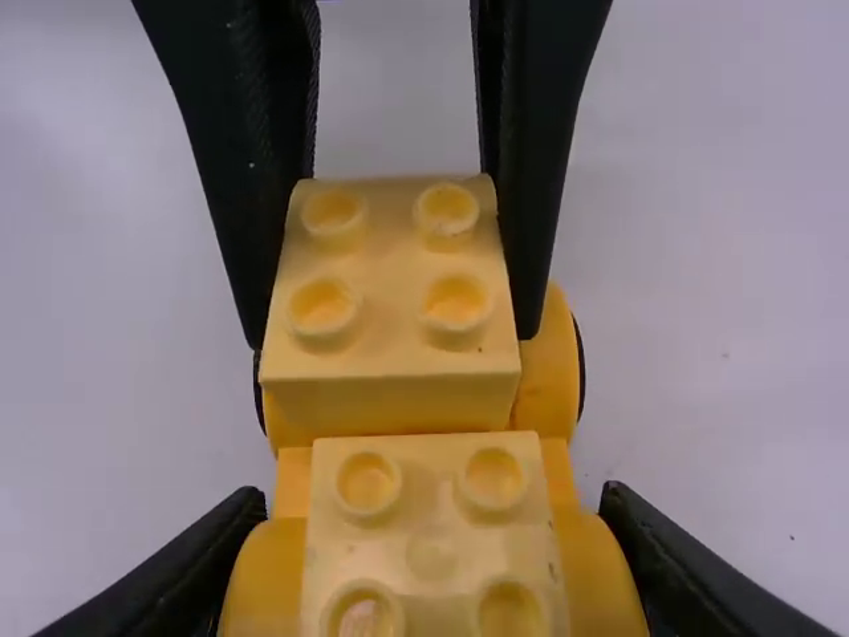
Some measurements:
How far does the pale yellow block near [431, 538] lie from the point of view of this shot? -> About 2.6 inches.
